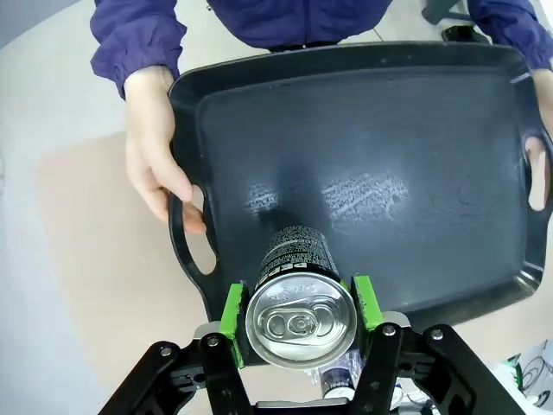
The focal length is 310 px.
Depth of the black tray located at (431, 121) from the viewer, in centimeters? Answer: 27.1cm.
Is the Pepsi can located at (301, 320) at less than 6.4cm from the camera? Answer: No.
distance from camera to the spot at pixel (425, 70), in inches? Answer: Estimated at 10.3in.
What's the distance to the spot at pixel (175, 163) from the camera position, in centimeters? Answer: It's about 23.6cm away.
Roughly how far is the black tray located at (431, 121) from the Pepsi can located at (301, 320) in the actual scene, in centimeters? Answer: Just about 24.2cm.
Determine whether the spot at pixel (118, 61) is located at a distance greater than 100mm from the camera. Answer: Yes.
